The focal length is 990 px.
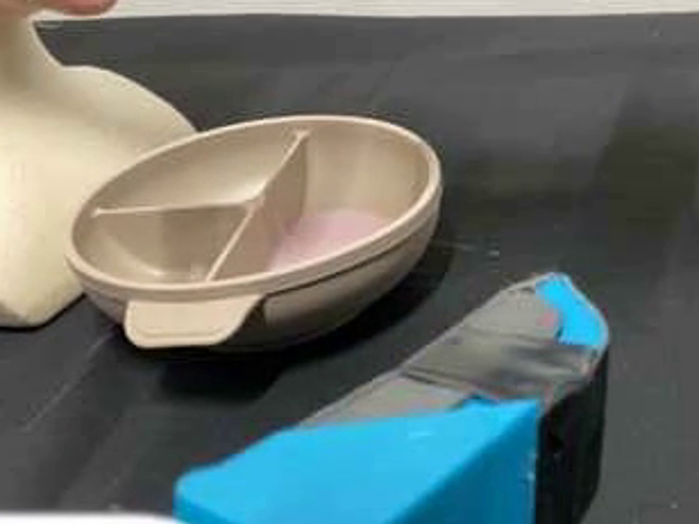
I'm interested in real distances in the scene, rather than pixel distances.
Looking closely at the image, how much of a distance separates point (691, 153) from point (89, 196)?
313mm

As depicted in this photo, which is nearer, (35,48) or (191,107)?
(35,48)

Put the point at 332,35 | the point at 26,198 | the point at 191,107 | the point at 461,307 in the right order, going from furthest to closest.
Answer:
the point at 332,35 → the point at 191,107 → the point at 26,198 → the point at 461,307

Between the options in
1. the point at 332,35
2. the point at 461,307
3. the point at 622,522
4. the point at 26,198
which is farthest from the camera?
the point at 332,35

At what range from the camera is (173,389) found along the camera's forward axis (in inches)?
16.81

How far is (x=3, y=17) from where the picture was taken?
501mm

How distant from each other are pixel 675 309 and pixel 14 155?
12.98 inches

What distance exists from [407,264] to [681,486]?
6.07 inches

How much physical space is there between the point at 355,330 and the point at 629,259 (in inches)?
5.12

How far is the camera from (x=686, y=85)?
60.1 centimetres

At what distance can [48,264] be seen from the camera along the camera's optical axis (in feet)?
1.63

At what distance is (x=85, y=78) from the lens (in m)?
0.59

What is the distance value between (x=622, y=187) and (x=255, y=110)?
280mm

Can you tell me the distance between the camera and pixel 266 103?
0.69 metres

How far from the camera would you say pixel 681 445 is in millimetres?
347

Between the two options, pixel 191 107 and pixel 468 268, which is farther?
pixel 191 107

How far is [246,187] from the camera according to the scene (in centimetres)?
53.6

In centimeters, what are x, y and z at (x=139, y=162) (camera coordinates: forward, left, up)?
(51.7, 10.7, 5.2)

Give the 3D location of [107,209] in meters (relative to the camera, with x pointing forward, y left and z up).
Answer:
(0.498, 0.118, 0.026)

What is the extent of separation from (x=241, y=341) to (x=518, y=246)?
149 mm

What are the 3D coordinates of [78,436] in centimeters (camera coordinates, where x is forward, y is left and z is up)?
(41.1, 10.7, -6.9)

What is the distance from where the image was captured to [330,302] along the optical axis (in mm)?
412
